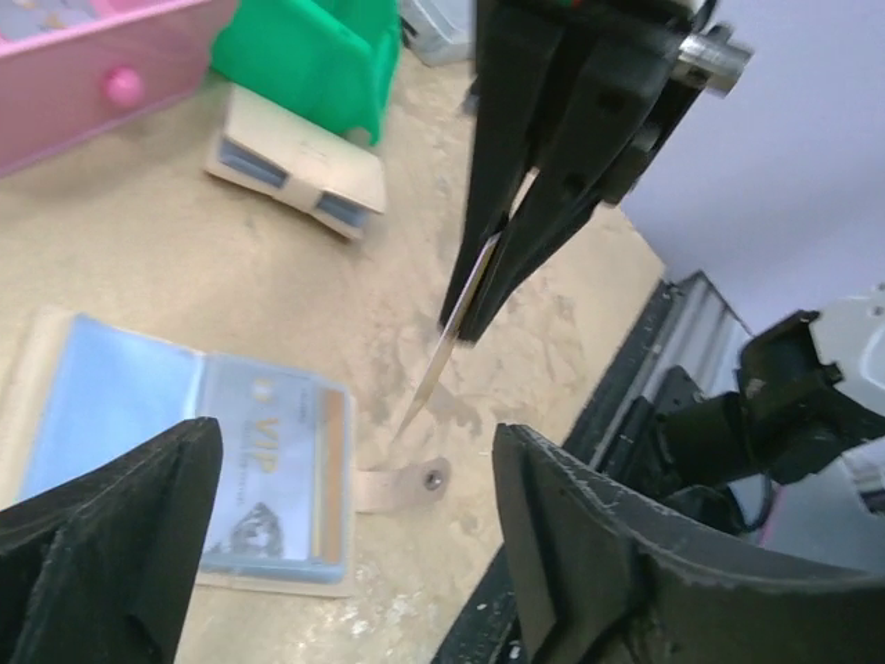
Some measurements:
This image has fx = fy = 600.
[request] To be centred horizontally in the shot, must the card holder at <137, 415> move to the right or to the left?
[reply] right
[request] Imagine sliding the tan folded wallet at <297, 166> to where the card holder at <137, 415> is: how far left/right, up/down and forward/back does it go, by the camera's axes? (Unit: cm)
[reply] left: 5.4 centimetres, down: 13.0 centimetres and back: 9.2 centimetres
